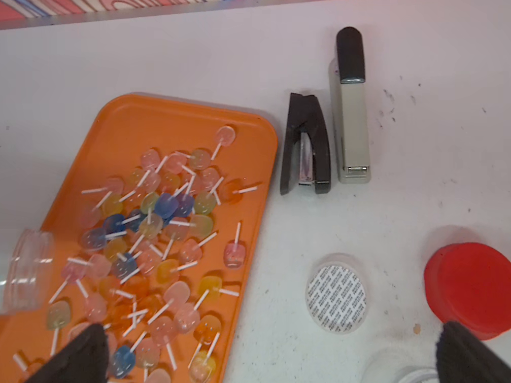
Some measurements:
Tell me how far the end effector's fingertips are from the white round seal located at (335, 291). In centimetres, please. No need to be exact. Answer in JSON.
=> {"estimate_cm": 23}
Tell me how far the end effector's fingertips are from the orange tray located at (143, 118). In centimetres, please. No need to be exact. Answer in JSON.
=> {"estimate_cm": 36}
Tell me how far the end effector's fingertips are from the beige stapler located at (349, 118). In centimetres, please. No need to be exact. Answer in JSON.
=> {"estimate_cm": 26}
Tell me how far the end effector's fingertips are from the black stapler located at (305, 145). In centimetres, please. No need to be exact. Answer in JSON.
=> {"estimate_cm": 26}
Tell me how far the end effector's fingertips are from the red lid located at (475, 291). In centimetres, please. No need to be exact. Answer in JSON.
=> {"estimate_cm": 25}
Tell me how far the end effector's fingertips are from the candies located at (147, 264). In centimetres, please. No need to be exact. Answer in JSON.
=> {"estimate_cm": 27}
